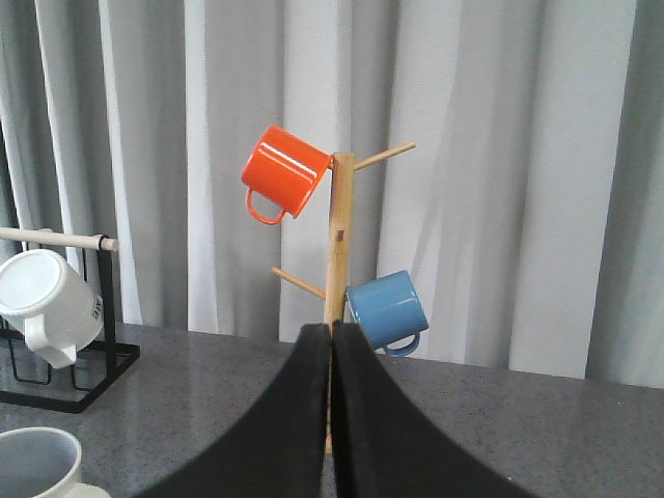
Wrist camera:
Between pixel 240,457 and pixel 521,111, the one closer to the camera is pixel 240,457.
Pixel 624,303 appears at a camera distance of 65 centimeters.
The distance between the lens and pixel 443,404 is 61 centimeters.
